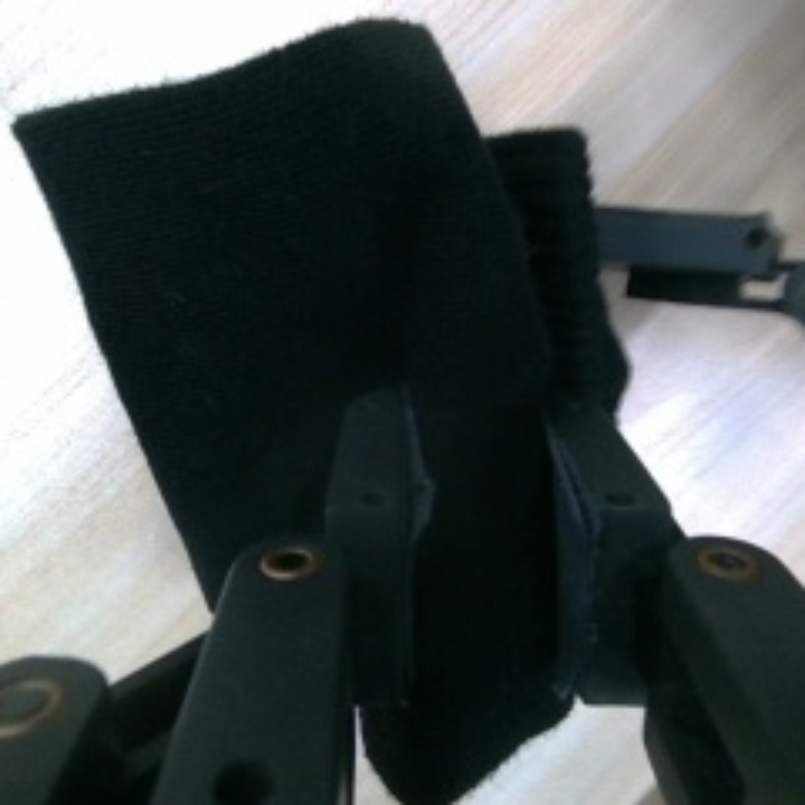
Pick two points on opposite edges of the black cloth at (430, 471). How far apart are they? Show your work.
True size ≈ 8.8 cm
Edges: (266, 54), (533, 731)
Apparent size = √((533 − 266)² + (731 − 54)²) = 728 px
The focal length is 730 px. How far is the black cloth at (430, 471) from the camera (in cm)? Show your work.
Depth = focal length × true size / apparent size = 730 × 8.8 / 728 = 8.8 cm
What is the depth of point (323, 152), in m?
0.083
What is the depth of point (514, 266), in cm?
8.8
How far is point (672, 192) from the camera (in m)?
0.145
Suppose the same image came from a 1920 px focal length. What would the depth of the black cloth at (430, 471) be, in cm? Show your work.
Depth = focal length × true size / apparent size = 1920 × 8.8 / 728 = 23.2 cm
